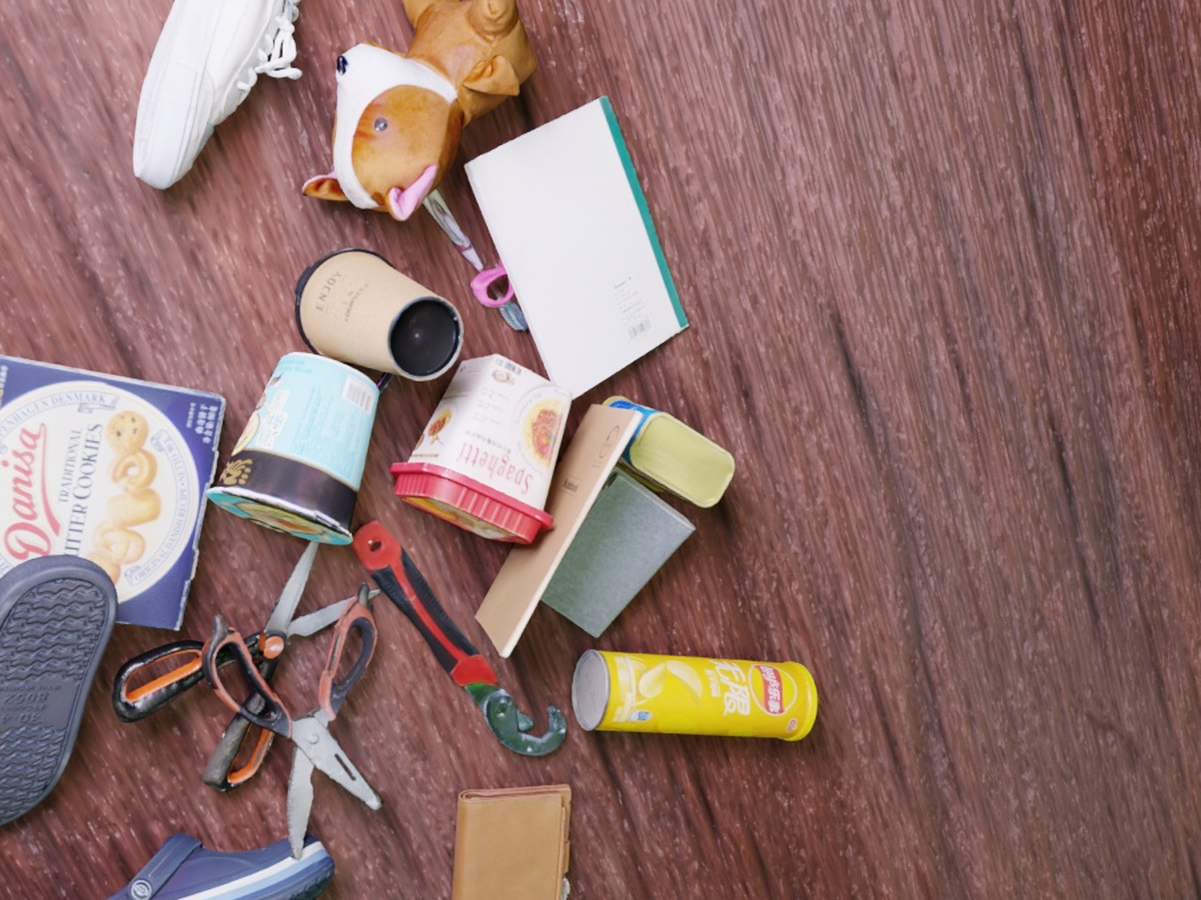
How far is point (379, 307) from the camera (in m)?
0.86
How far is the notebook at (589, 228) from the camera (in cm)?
99.5
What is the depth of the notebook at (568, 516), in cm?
97.1
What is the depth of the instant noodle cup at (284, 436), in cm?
91.2
